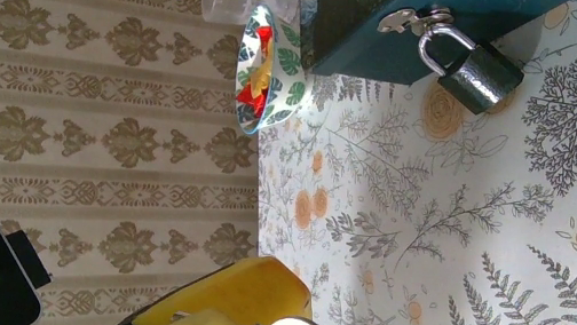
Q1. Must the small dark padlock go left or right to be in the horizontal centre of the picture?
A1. left

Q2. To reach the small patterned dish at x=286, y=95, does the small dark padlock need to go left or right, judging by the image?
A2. left

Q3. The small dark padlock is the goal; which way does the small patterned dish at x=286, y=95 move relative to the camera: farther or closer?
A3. closer

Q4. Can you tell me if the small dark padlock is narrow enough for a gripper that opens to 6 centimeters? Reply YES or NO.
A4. YES

